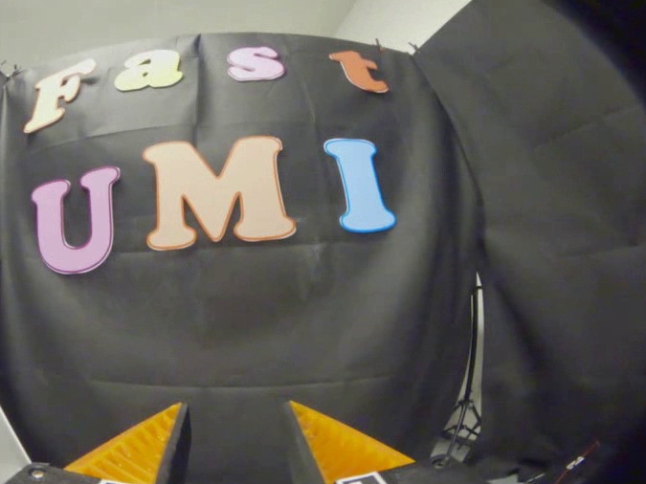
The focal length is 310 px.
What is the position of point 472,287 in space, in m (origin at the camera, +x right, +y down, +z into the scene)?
(0.497, 0.150, 0.907)

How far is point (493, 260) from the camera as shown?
85.8cm

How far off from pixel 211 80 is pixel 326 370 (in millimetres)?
1087

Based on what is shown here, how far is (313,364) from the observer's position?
0.692 metres

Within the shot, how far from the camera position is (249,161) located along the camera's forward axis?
801 mm

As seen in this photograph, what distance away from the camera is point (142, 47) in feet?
2.871

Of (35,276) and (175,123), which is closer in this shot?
(35,276)

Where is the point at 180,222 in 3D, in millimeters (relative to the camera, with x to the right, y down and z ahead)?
(-349, -61, 707)

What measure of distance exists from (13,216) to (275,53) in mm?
1174

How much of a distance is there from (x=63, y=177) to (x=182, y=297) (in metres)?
0.579

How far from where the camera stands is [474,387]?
0.908 m

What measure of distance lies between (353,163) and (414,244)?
1.039 ft

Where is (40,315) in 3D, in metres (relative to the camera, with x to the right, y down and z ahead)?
(-0.738, 0.217, 0.540)

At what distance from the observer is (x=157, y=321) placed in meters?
0.631

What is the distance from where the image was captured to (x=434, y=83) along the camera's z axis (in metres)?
1.092

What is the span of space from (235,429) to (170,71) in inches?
52.09

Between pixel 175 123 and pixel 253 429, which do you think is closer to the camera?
pixel 253 429

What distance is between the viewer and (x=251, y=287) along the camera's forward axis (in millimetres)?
711

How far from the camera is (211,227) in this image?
72.3cm

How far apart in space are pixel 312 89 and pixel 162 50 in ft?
2.129

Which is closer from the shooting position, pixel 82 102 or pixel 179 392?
pixel 179 392
